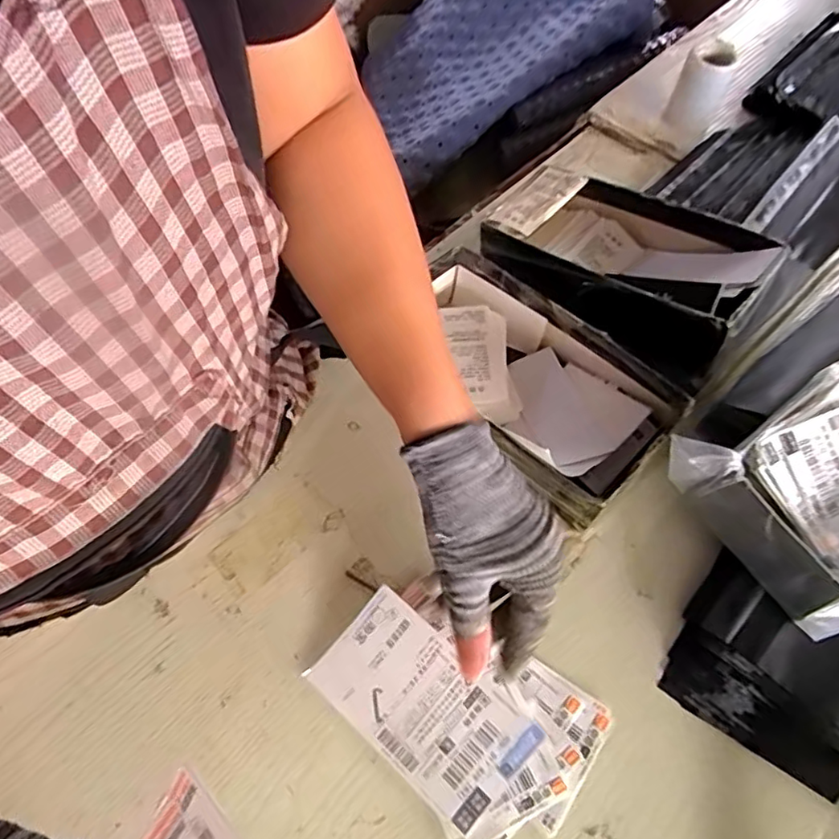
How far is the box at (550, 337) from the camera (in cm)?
42.3
